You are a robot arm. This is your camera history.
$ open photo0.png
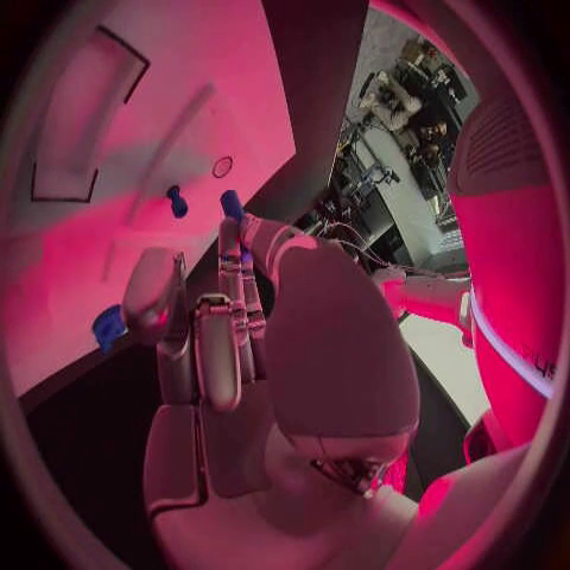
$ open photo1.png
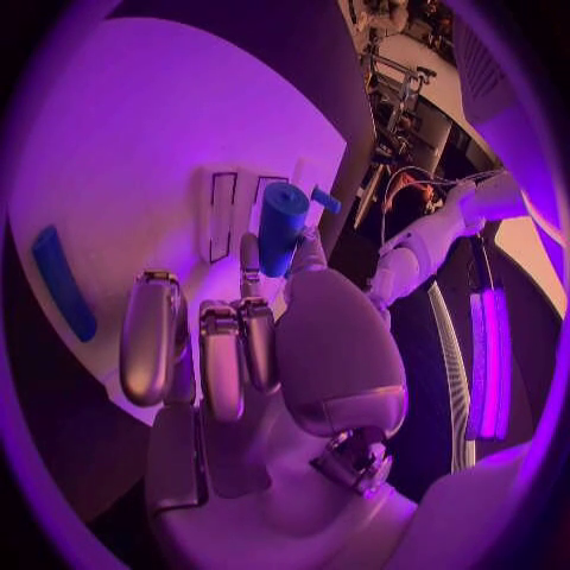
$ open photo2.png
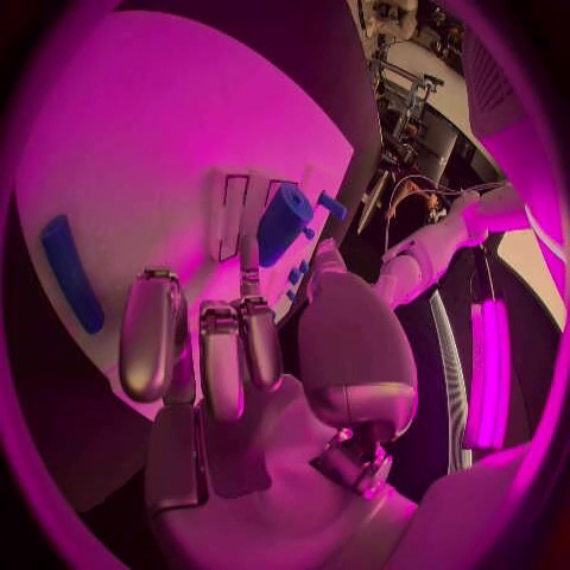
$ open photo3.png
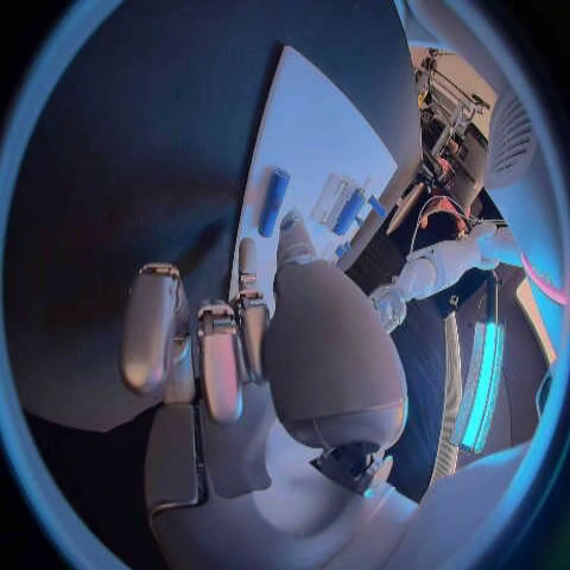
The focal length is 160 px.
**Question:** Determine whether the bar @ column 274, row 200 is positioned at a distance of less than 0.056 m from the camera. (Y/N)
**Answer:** N

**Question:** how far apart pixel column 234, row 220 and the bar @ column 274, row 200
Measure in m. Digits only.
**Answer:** 0.037

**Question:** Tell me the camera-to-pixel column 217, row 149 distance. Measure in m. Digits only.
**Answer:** 0.078

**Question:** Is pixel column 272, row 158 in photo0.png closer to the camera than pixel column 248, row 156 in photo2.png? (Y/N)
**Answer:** N

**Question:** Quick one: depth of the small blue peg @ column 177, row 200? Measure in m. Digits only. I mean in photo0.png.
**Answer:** 0.109

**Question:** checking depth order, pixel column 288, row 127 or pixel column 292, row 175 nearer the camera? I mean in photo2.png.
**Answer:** pixel column 288, row 127

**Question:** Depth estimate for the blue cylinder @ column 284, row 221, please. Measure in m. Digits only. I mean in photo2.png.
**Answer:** 0.115

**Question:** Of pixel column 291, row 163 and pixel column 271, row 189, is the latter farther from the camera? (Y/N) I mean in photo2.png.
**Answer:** N

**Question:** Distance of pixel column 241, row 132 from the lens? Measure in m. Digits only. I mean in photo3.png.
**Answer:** 0.080

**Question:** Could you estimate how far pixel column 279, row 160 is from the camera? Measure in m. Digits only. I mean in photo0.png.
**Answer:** 0.204

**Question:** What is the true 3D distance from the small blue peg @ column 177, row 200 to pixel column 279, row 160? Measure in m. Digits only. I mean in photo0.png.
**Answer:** 0.154

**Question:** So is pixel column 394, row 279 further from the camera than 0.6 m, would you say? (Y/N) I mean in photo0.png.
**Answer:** N

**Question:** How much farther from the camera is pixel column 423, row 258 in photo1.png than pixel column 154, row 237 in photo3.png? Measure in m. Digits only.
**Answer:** 0.183

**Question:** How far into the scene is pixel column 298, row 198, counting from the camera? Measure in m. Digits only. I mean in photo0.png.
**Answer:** 0.424

